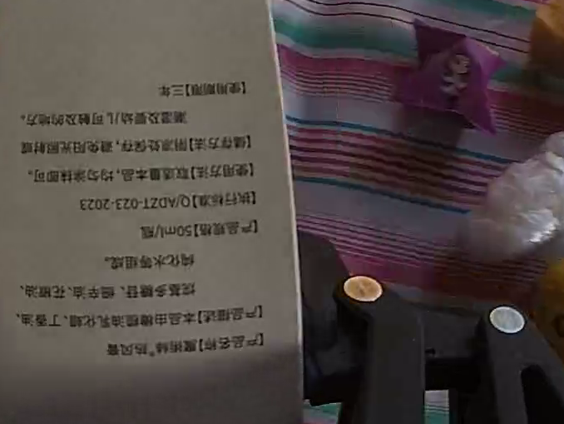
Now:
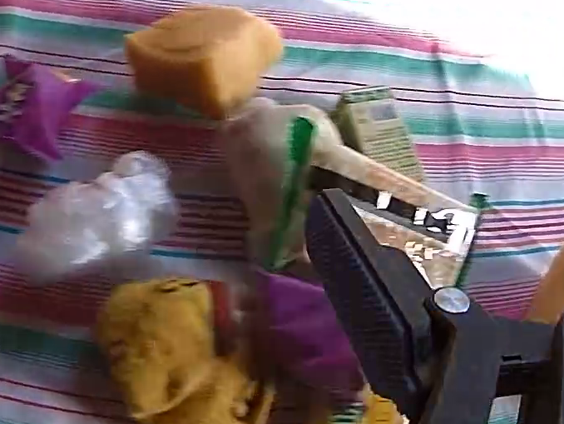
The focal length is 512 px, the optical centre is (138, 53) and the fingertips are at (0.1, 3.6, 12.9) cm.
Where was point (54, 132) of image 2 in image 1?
[488, 106]
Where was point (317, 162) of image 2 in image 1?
out of view
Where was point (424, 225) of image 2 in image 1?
out of view
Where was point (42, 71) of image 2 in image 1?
[470, 41]
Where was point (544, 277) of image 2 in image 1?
out of view
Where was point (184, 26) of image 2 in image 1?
out of view
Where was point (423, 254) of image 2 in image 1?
out of view
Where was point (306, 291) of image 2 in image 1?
out of view
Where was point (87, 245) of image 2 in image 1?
[544, 223]
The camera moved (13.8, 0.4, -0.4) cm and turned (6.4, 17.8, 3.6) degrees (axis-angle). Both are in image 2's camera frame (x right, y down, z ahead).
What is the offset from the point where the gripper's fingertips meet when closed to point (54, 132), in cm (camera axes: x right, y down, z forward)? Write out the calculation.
Same point in image 1: (488, 106)
Lens distortion: too large to triangulate
Depth by eye ≈ 23.7 cm
Right of the camera = (x − centre x) × depth ÷ focal length = (54 − 138) × 23.7 ÷ 512 = -3.9 cm
Down from the camera = (y − centre y) × depth ÷ focal length = (132 − 53) × 23.7 ÷ 512 = 3.7 cm
Offset = (right, down, depth) − fingertips = (-3.9, 3.7, 23.7) − (0.1, 3.6, 12.9) = (-4.0, 0.1, 10.8) cm
If I closed now, would that point be between the fingertips? no
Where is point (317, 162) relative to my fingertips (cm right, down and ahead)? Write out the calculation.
Same point in image 1: out of view, so can't triangulate
Depth by eye ≈ 18.7 cm
Right of the camera ≈ 6.9 cm
Down from the camera ≈ 4.3 cm
Offset = (right, down, depth) − fingertips = (6.9, 4.3, 18.7) − (0.1, 3.6, 12.9) = (6.8, 0.7, 5.8) cm
If I closed now, would that point be between the fingertips? no
